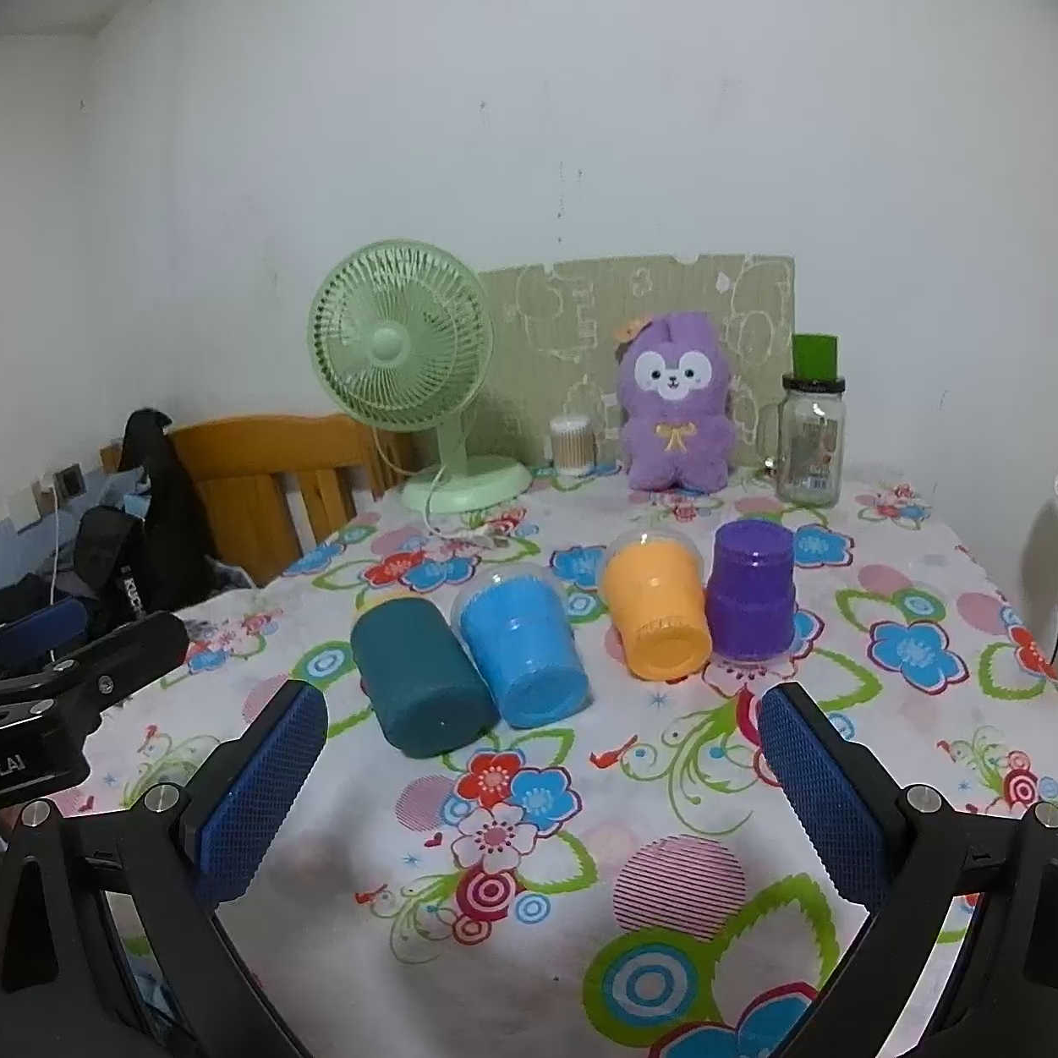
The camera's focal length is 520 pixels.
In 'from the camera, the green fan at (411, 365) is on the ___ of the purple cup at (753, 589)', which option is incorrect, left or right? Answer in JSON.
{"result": "right"}

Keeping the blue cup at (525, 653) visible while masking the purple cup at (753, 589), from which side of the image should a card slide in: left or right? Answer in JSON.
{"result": "right"}

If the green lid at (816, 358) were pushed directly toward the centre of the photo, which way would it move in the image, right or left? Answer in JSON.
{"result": "left"}

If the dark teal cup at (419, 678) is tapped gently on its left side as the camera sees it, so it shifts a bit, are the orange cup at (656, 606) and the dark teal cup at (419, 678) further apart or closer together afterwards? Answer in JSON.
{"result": "closer together"}

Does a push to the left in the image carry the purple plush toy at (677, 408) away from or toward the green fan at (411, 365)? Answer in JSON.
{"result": "toward"}

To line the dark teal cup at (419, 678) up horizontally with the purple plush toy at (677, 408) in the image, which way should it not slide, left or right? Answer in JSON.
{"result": "left"}

